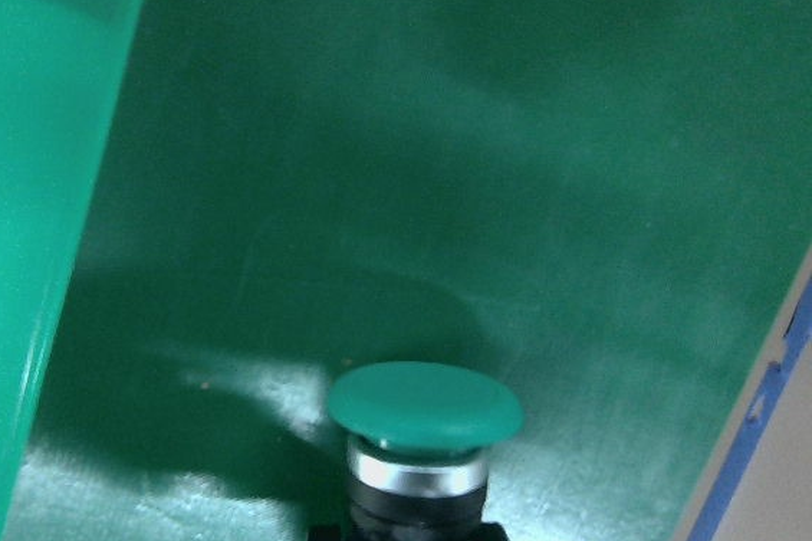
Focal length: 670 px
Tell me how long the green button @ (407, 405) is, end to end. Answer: About 0.039 m.
